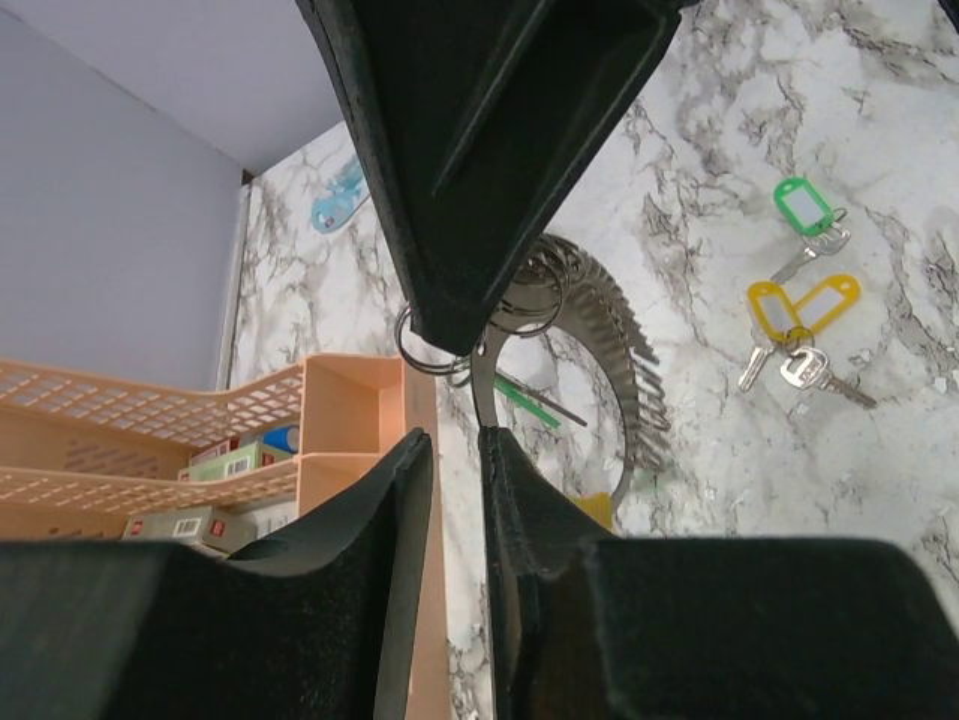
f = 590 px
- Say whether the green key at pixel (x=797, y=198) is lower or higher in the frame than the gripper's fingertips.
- Higher
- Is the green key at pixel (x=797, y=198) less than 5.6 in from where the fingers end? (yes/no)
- No
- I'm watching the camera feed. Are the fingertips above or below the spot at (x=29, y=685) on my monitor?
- Above
